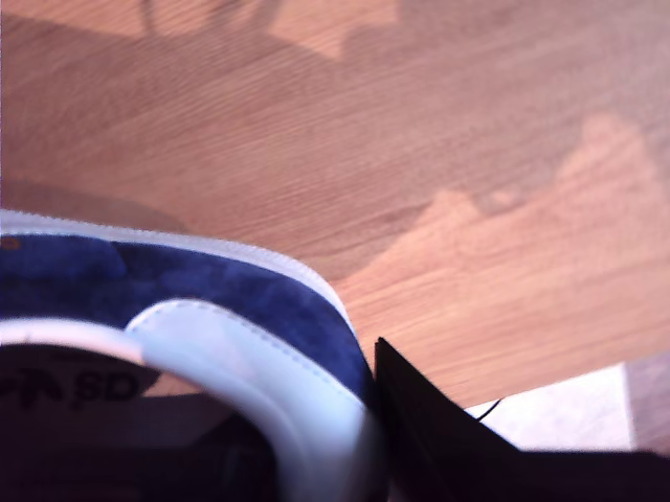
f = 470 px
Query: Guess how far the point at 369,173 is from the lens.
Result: Roughly 21.4 centimeters.
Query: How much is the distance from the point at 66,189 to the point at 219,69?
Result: Roughly 8.7 centimeters.
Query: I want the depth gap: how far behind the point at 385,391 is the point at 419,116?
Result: Roughly 10.4 centimeters.
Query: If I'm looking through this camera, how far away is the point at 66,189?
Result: Roughly 21.2 centimeters.
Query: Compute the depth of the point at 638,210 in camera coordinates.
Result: Roughly 22.3 centimeters.
